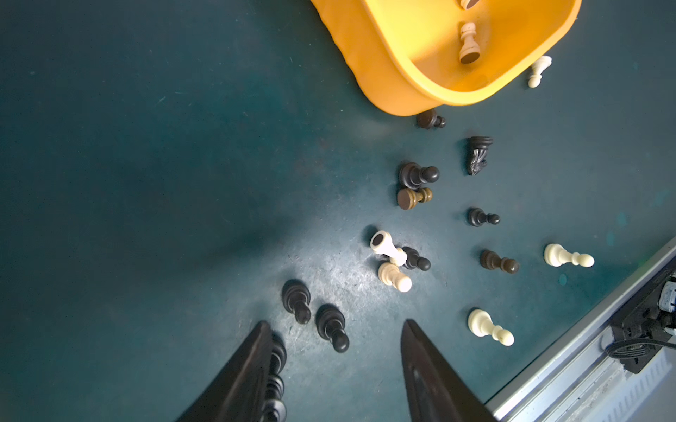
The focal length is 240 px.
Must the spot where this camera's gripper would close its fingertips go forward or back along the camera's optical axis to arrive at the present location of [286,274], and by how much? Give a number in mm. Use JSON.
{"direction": "forward", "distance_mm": 70}

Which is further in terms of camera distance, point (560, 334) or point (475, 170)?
point (560, 334)

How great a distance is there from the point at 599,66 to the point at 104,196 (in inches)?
18.20

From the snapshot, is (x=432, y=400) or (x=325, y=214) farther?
(x=325, y=214)

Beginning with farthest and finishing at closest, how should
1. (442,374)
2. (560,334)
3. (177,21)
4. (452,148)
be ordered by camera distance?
(560,334) > (452,148) > (177,21) > (442,374)

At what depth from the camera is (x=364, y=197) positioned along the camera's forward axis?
0.182m

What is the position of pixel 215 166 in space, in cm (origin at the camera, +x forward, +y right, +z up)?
(15.2, -7.6, 2.3)

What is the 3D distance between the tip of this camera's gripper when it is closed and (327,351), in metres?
0.095

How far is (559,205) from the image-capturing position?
0.245 m

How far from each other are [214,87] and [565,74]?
0.334 meters

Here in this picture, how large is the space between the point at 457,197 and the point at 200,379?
22.9 centimetres

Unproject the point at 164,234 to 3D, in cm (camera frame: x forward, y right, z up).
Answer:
(14.4, -10.3, -1.7)

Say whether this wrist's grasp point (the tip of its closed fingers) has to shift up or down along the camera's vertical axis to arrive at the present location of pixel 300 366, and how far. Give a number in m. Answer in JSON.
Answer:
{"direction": "down", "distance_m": 0.057}

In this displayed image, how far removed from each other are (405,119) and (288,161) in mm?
100

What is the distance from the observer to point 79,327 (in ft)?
0.433

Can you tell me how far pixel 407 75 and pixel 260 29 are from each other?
0.107 m

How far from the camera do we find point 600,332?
26.3cm

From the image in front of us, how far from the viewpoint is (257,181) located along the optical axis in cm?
15.9

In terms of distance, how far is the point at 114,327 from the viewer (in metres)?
0.137

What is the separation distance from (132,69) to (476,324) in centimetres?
30.4

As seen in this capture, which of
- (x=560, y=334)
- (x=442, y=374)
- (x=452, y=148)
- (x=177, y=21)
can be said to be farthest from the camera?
(x=560, y=334)

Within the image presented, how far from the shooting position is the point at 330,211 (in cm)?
17.4

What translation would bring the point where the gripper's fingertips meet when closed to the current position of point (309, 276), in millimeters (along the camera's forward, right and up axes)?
(75, -18, 2)

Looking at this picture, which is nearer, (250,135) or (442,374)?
(442,374)

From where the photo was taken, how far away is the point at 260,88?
0.522 ft

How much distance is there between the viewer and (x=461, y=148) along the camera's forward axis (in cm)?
20.7

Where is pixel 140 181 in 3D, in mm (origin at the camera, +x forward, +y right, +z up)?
(140, -115, 13)
